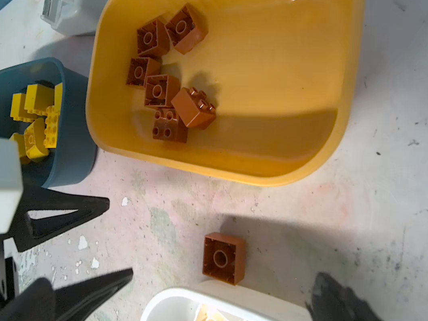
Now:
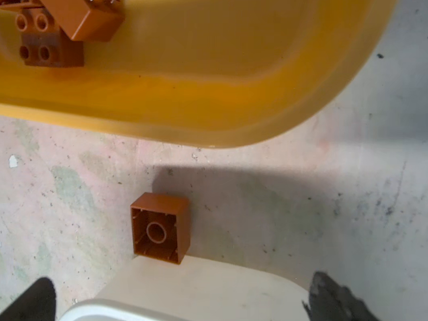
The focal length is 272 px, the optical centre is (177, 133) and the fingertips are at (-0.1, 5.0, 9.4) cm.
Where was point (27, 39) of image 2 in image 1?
[158, 124]
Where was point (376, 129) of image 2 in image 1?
[381, 202]
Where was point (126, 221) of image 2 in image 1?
[197, 254]
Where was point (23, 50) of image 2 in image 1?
[155, 129]
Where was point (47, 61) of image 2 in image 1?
[168, 137]
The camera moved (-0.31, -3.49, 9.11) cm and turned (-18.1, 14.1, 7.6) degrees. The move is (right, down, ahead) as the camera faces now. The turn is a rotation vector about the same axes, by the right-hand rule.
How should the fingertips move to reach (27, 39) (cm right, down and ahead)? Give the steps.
Same point in image 1: (158, 124)
Lens distortion: small
Without the rotation = (158, 124) rotated by (18.1, -14.1, -7.6) degrees = (77, 39)
Parallax in x = 77 − 27 = 50 px
Pixels from centre = 77 − 177 = -100 px
Depth = (focal length × move right − pixels from centre × move ahead) / parallax = (272 × (-0.31) − (-100) × 9.11) / 50 = (-84.32 − (-911)) / 50 = 826.68 / 50 = 16.5 cm
Right of the camera ≈ -9.1 cm
Down from the camera ≈ -5.3 cm
Offset = (right, down, depth) − fingertips = (-9.1, -5.3, 16.5) − (-0.1, 5.0, 9.4) = (-9.0, -10.3, 7.1) cm
Would closing now pinch that exact spot? no
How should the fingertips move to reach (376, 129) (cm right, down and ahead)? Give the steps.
Same point in image 1: (381, 202)
Lens distortion: small
Without the rotation = (381, 202) rotated by (18.1, -14.1, -7.6) degrees = (290, 92)
Parallax in x = 290 − 376 = -86 px
Pixels from centre = 290 − 177 = 113 px
Depth = (focal length × move right − pixels from centre × move ahead) / parallax = (272 × (-0.31) − 113 × 9.11) / (-86) = (-84.32 − 1029.43) / (-86) = -1113.75 / (-86) = 13.0 cm
Right of the camera = (x − centre x) × depth / focal length = (376 − 177) × 13.0 / 272 = 9.5 cm
Down from the camera = (y − centre y) × depth / focal length = (129 − 133) × 13.0 / 272 = -0.2 cm
Offset = (right, down, depth) − fingertips = (9.5, -0.2, 13.0) − (-0.1, 5.0, 9.4) = (9.6, -5.2, 3.6) cm
Would closing now pinch that exact spot? no
